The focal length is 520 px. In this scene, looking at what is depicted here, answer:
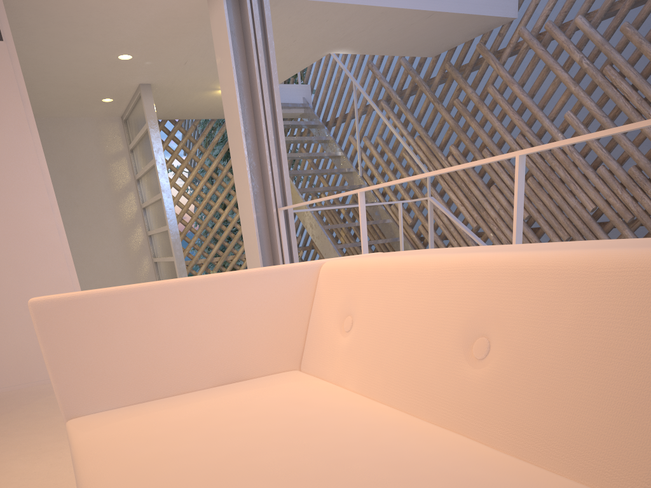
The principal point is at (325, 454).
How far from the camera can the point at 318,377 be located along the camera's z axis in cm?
73

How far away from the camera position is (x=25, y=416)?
1.46 metres

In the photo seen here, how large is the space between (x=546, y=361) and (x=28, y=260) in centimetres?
181

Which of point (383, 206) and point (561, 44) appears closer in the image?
point (561, 44)

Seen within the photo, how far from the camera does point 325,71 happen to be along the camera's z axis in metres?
3.44

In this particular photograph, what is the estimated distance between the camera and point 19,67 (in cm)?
155

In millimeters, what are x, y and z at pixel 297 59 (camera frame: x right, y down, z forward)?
(-132, -1892, 2506)

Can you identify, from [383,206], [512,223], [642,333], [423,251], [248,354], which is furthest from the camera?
[383,206]

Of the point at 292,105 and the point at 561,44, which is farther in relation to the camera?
the point at 292,105

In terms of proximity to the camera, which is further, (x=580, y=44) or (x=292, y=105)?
(x=292, y=105)

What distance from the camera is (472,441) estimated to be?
0.45 m

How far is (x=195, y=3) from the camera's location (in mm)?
1818

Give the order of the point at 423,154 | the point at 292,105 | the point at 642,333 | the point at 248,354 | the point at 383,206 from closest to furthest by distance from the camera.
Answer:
the point at 642,333
the point at 248,354
the point at 423,154
the point at 383,206
the point at 292,105

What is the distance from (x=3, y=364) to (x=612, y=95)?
2470mm

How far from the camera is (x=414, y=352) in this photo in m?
0.55

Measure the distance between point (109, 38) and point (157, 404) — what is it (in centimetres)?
217

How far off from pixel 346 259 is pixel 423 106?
2758mm

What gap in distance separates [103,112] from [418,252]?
3.30 m

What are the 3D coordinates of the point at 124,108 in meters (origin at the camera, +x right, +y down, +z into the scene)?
(-1.16, -2.00, 3.02)

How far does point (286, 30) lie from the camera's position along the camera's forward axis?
2.15 metres

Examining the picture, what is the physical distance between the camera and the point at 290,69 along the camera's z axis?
2645 millimetres

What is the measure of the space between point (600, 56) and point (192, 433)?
4.49 meters

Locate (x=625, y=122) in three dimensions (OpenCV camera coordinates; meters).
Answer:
(1.19, -1.32, 2.08)
